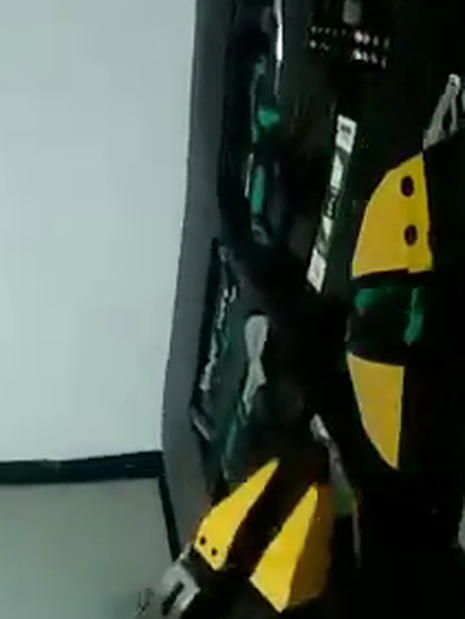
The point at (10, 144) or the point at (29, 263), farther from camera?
point at (29, 263)
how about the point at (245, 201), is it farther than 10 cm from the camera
Yep
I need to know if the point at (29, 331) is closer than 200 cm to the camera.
Yep
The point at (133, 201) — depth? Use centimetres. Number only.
69.2
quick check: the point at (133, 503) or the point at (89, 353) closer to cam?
point at (89, 353)
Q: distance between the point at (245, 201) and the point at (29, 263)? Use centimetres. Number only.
46.8
